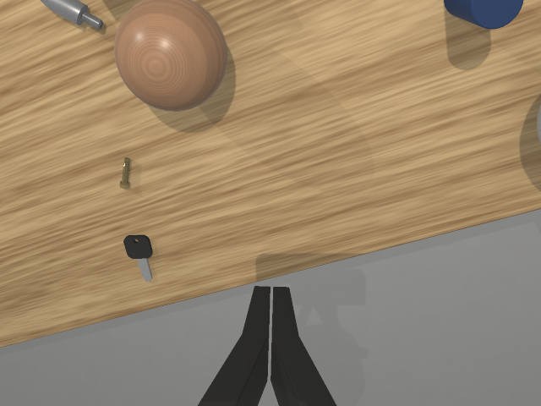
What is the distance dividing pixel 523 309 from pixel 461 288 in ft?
0.73

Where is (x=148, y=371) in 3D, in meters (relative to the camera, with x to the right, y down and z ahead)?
(-0.472, 0.651, 1.718)

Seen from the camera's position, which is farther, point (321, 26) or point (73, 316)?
point (73, 316)

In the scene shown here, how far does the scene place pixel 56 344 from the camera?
1.69 metres

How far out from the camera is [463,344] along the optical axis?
152.0 centimetres

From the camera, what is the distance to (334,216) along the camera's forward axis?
0.30 meters

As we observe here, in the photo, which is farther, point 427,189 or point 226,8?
point 427,189

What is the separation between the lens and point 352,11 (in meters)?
0.24

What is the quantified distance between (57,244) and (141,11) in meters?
0.20

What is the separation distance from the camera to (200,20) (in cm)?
20.9

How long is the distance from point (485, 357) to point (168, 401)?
3.977ft

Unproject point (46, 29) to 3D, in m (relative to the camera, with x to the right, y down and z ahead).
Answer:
(-0.129, -0.100, 0.256)

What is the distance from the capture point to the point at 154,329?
63.23 inches

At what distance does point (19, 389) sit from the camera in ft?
6.02

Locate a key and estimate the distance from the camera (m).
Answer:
(139,253), 0.324 m

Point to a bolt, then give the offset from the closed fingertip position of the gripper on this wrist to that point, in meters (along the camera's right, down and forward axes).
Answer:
[125,174], offset (-0.095, -0.048, 0.168)

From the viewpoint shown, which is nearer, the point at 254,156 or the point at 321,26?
the point at 321,26

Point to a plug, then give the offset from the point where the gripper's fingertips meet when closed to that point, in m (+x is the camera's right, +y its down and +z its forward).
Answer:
(73,12), offset (-0.106, -0.132, 0.115)

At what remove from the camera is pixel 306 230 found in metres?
0.31

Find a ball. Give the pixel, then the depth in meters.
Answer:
[171, 53], 0.202 meters

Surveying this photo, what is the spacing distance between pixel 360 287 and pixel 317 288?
0.455 feet
